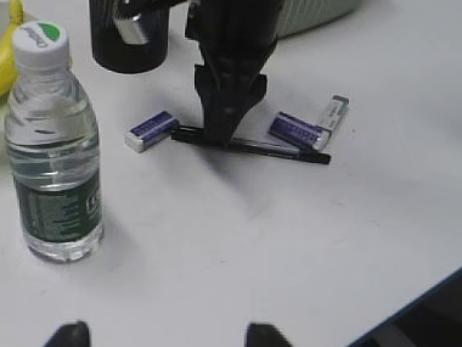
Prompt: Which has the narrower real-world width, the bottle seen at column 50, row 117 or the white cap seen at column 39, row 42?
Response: white cap

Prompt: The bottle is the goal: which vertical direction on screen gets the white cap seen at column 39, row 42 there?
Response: down

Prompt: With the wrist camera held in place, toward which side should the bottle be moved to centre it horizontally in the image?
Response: right

